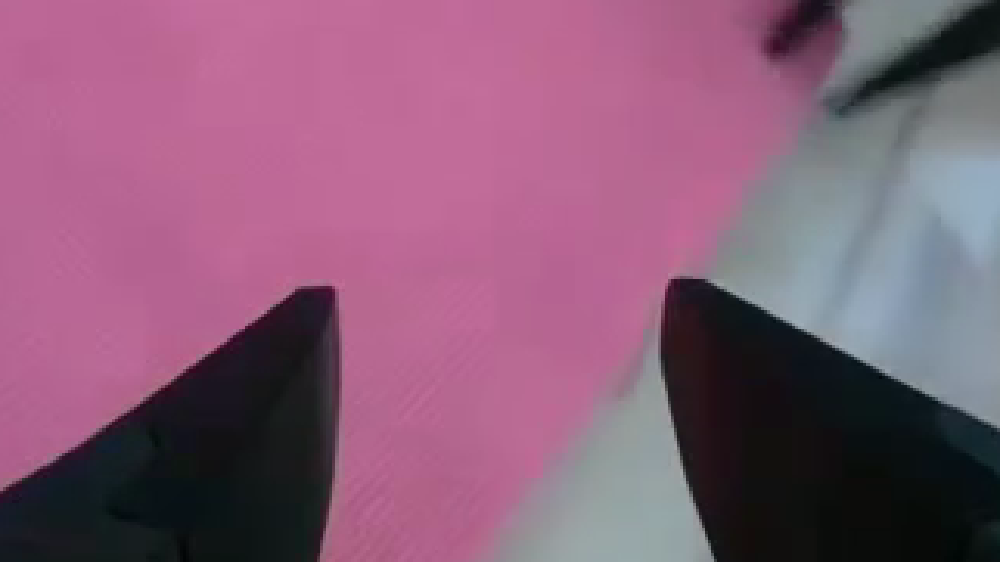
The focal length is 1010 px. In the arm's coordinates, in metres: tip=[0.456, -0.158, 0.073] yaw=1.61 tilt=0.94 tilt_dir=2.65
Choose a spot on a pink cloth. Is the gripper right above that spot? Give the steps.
Pink cloth: pixel (287, 17)
Where the gripper would land: (214, 421)
Error right in the picture ≈ 0.008 m
Error up in the picture ≈ 0.078 m
Picture right, in the arm's axes = (cos(yaw), sin(yaw)) = (cos(1.61), sin(1.61)) = (-0.039, 0.999)
Picture up, in the arm's axes = (-sin(yaw), cos(yaw)) = (-0.999, -0.039)
Move = error right * picture right + error up * picture up = 0.008 * (-0.039, 0.999) + 0.078 * (-0.999, -0.039) = (-0.078, 0.005) m
Target = tip + move = (0.456, -0.158) + (-0.078, 0.005) = (0.378, -0.153) m
Distance to move = sqrt((-0.078)^2 + 0.005^2) = 0.078 m
Lined up (within 0.02 m)? 0.078 >= 0.02, so no
